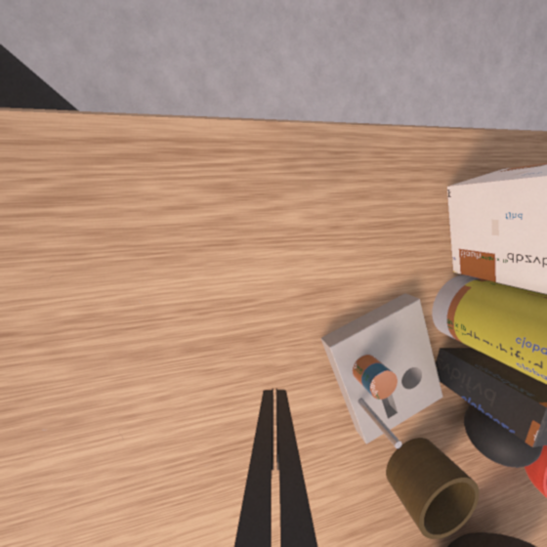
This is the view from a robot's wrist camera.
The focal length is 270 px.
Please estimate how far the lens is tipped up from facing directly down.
20°
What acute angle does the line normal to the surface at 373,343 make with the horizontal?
90°
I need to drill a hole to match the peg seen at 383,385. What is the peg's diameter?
2.2 cm
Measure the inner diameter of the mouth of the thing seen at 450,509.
5.4 cm
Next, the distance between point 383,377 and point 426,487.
12.5 cm
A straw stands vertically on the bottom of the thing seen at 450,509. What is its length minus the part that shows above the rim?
4.2 cm
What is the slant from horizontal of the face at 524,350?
90°
